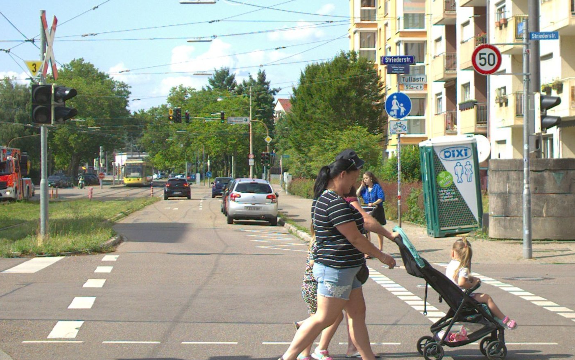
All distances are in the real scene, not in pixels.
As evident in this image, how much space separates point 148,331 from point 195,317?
1.50 m

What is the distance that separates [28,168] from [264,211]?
3396 cm

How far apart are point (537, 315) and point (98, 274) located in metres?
7.88

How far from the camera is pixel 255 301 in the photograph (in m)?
16.8

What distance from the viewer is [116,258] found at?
2482 cm

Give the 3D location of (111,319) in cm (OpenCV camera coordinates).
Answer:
(-182, 143, 1452)

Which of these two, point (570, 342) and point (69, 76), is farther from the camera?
point (69, 76)

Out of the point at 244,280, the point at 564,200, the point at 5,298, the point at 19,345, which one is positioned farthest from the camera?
the point at 564,200

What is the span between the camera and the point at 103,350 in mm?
11905

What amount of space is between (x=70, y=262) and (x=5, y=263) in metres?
1.08

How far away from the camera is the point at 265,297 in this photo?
57.1 ft

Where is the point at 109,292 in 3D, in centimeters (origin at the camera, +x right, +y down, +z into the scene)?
(-225, 142, 1777)

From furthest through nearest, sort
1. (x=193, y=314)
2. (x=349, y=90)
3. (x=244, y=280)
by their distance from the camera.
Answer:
(x=349, y=90) → (x=244, y=280) → (x=193, y=314)

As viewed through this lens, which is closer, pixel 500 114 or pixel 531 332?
pixel 531 332

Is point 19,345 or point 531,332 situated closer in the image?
point 19,345

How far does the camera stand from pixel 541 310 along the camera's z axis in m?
15.9

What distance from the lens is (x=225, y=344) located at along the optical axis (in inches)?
486

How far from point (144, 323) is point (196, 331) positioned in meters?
0.95

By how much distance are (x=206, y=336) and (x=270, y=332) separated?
725 mm

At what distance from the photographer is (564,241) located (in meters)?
29.3

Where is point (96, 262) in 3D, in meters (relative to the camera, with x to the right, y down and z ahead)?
(-3.25, 1.39, 23.97)

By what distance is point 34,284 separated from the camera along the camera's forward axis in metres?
19.0

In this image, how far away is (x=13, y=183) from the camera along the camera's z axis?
7662 centimetres
